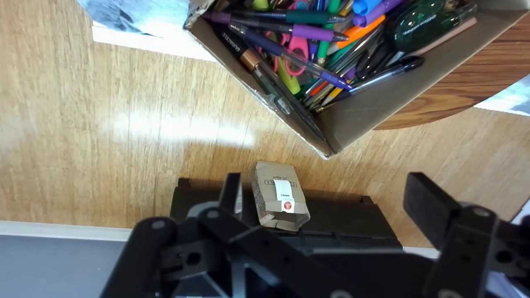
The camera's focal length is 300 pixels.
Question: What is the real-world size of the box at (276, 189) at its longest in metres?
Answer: About 0.37 m.

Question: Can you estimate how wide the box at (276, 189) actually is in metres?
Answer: About 0.24 m.

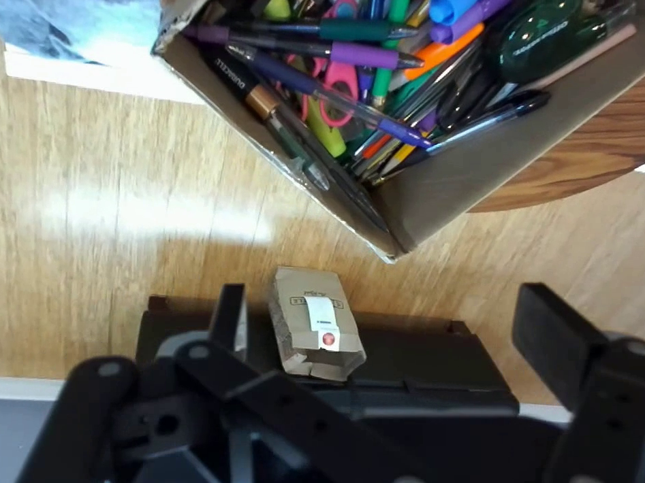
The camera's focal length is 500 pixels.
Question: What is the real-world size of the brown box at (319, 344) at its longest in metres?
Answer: About 0.37 m.

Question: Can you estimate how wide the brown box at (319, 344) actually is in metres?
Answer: About 0.24 m.

